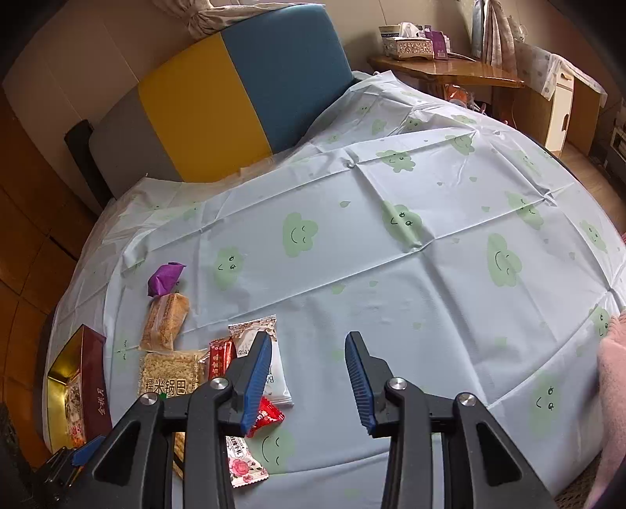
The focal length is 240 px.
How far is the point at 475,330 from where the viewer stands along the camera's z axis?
0.170 meters

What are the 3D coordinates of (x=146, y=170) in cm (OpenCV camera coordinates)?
(-66.0, -42.0, 75.7)

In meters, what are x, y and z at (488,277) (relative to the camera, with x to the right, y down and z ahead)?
(0.178, 0.004, 0.189)

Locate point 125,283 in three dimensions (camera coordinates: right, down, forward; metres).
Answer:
(-0.335, 0.018, 0.349)

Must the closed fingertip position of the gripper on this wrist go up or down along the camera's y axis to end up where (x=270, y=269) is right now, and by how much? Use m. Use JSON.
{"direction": "up", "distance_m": 0.041}

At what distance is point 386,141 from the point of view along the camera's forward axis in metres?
0.344

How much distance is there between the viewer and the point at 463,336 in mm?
172

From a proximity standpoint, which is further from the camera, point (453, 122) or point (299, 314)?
point (453, 122)

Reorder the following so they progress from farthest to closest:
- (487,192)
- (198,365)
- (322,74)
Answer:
(322,74) → (487,192) → (198,365)

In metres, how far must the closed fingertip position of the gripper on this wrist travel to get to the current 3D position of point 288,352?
0.095

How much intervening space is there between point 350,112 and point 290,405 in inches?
29.85

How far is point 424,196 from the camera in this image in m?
0.263

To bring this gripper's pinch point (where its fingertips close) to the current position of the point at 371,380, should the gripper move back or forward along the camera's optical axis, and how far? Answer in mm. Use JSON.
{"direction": "back", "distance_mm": 48}

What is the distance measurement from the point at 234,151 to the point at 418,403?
923 mm

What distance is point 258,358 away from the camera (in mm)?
94

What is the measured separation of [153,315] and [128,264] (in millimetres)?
201

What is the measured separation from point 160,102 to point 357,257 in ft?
2.998

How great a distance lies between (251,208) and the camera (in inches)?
13.48

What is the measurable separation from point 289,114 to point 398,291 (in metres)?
0.773

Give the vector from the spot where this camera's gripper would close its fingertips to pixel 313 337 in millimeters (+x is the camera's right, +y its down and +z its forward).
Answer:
(5, 23, 87)

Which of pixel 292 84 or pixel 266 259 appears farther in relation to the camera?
pixel 292 84

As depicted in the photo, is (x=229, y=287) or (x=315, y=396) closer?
(x=315, y=396)

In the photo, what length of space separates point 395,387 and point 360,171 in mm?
307

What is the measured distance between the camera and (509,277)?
180 millimetres

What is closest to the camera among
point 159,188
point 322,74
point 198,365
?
point 198,365

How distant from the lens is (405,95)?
453 mm

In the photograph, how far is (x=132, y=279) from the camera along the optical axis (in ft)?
1.135
